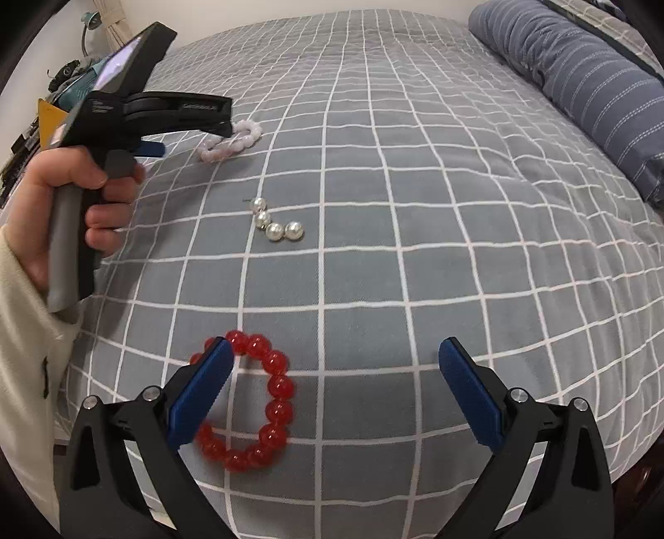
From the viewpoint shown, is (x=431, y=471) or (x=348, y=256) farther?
(x=348, y=256)

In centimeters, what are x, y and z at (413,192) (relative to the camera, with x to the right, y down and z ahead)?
(5.5, -5.8, 17.8)

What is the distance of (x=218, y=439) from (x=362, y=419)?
78mm

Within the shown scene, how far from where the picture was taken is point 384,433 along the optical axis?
0.106 metres

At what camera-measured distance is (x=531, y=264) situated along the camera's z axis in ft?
0.478

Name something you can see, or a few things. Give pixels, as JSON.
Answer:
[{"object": "red bead bracelet", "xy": [257, 398]}, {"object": "pink bracelet", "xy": [233, 141]}]

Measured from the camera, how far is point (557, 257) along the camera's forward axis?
0.146 metres

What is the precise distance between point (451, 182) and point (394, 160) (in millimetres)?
50

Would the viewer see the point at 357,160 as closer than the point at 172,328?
No

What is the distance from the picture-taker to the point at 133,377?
119 millimetres

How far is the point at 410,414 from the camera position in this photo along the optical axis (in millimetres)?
110

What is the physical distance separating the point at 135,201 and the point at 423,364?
0.982 feet

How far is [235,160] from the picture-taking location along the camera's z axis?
208mm

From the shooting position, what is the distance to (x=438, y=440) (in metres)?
0.101

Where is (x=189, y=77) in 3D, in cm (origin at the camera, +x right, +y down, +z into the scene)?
(-43.8, -56.5, 48.9)

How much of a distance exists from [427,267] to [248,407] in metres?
0.131

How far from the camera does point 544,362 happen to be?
114mm

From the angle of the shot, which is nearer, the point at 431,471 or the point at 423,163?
the point at 431,471
